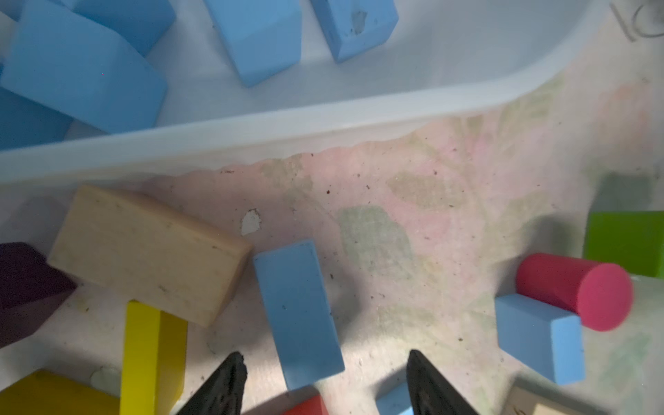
Query: Can you tell how far pixel (420, 40) is from the camera?
Result: 11.7 cm
Query: Checking: how far is pixel (543, 311) from my camera right now?
Result: 11.1 cm
Query: How far is it from pixel (543, 311) over to pixel (362, 325)?
Result: 8.6 cm
Query: Estimate depth: pixel (291, 200).
Result: 11.4 cm
Query: Tell me the distance from the camera to pixel (362, 325).
Result: 12.2 cm
Query: How far is pixel (562, 86) from where the picture was taken?
Result: 13.0 cm
Query: How far off is pixel (420, 40) from pixel (529, 337)?
Result: 14.7 cm
